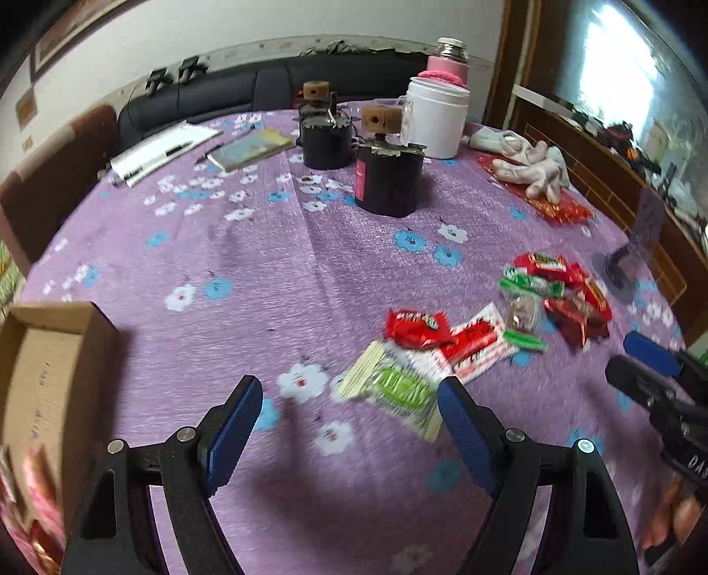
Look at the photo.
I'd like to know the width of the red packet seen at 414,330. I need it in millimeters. 21
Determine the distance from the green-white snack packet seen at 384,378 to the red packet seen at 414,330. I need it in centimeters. 3.5
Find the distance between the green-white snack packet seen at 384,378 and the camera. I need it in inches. 5.0
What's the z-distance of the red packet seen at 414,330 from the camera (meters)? 0.147
